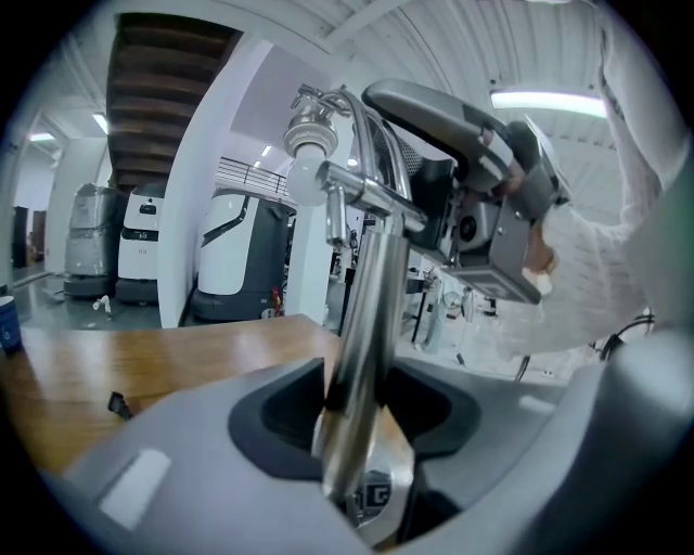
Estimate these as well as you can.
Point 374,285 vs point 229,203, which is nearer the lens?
point 374,285
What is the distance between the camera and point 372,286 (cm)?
7.3
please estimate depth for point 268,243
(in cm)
116.2
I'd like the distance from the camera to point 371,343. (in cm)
7.1
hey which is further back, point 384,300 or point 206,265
point 206,265
